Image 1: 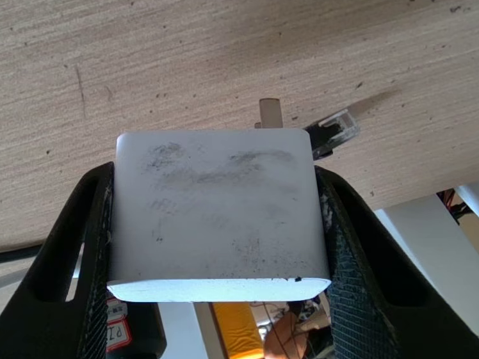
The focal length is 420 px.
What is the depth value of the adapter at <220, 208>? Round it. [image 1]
11 centimeters
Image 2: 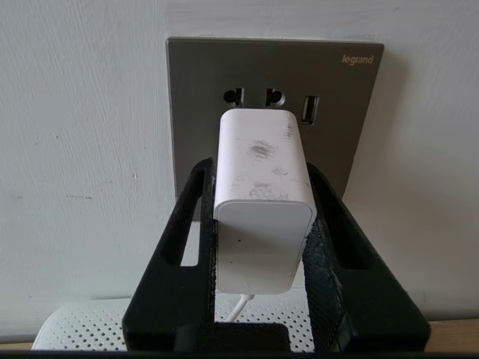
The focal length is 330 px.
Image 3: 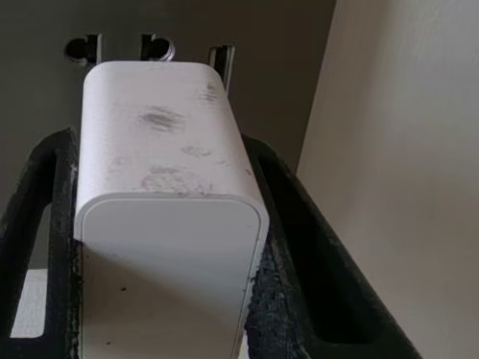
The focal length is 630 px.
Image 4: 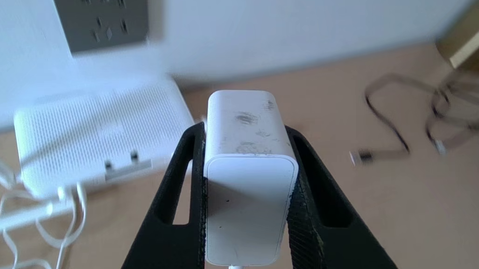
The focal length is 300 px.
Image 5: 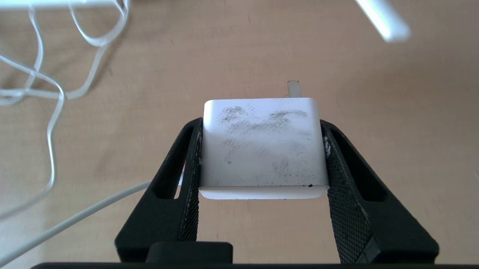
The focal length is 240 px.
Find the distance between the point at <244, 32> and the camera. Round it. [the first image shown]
16 centimeters
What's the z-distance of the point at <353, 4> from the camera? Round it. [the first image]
17 centimeters
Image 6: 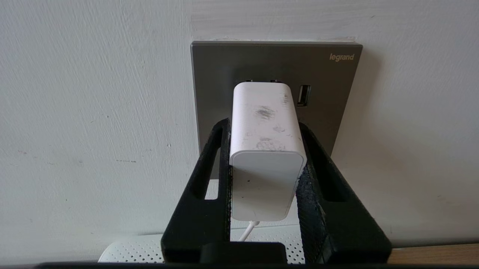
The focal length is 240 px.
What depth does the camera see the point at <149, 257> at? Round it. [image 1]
10 centimeters
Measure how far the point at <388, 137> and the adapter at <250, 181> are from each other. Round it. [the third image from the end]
48 centimeters
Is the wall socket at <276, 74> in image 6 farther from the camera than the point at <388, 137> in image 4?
no
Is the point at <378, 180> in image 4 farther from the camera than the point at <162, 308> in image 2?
yes
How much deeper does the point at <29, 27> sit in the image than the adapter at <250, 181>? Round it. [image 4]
20 centimeters
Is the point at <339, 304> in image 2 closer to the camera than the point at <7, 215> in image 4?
yes
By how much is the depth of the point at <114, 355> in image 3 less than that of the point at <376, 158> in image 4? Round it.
38 centimeters
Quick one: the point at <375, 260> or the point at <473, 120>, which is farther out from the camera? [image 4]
the point at <473, 120>
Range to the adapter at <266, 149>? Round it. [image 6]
9 centimeters
